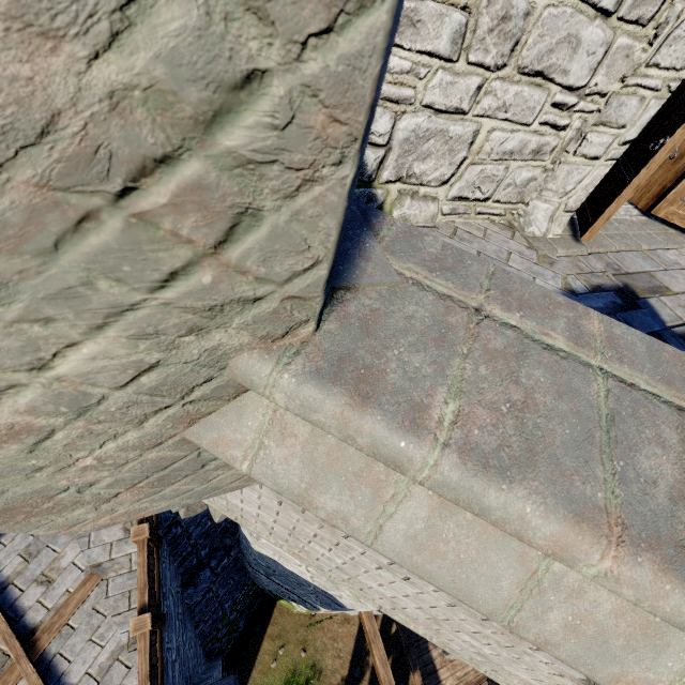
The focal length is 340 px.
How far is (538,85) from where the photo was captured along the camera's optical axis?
111 inches

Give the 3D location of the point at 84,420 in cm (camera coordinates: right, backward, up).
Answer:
(-68, -90, -20)

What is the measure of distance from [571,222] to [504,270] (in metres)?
3.92

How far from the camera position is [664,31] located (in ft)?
8.98

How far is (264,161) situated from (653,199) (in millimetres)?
6684

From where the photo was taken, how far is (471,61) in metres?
2.50

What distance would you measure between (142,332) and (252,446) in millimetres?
527

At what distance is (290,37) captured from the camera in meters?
0.43

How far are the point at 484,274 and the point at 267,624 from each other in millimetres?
17096

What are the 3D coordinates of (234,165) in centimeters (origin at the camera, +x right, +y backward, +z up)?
(-17, -53, 27)

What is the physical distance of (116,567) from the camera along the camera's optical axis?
5973 mm

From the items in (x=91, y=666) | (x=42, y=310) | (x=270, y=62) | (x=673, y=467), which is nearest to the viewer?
(x=270, y=62)

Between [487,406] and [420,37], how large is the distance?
2567 millimetres

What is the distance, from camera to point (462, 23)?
2.29 m

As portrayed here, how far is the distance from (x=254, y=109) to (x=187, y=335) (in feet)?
1.62

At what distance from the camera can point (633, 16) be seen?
263cm

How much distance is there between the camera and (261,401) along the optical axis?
1065 mm

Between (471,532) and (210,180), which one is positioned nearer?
(210,180)

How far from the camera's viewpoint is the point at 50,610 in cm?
548

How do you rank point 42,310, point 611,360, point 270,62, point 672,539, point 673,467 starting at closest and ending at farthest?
point 270,62
point 42,310
point 672,539
point 673,467
point 611,360

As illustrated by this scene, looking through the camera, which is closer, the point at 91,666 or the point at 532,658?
the point at 532,658

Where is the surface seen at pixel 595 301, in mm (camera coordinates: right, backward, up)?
(2512, -3398, 409)

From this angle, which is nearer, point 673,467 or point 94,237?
point 94,237
